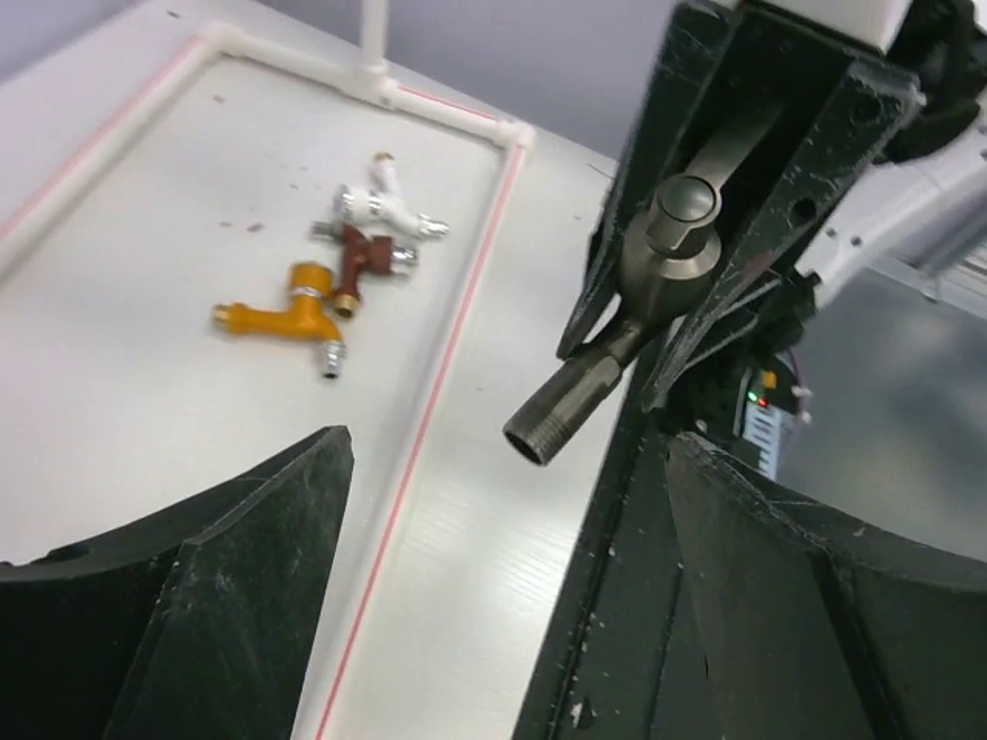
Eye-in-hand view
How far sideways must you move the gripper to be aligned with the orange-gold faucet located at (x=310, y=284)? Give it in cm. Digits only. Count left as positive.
+16.9

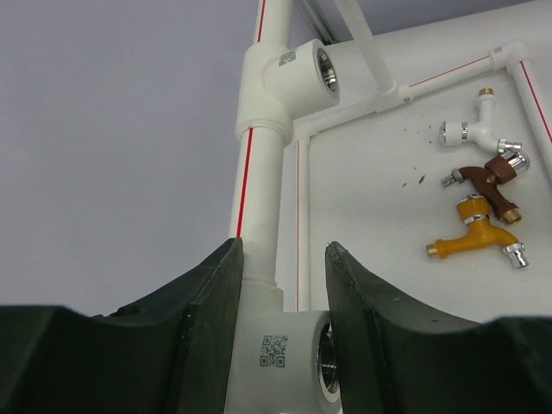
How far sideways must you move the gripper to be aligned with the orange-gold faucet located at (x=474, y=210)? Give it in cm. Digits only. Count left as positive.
-25.4

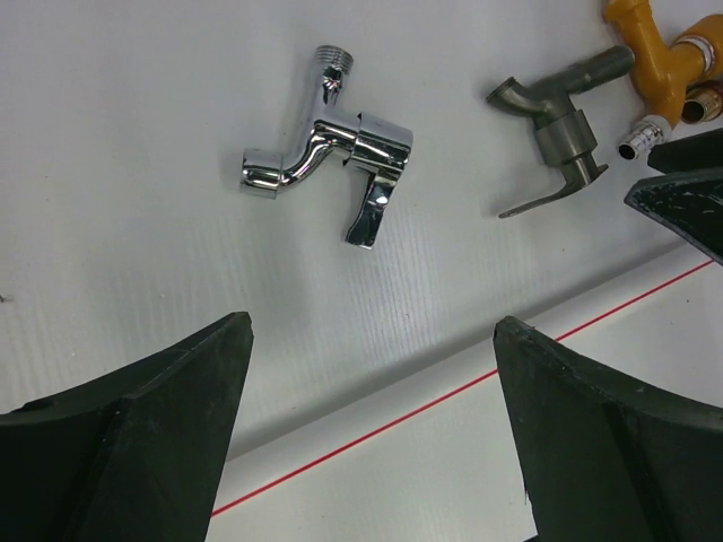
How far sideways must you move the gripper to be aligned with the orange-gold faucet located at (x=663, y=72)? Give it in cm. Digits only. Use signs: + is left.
-19.0

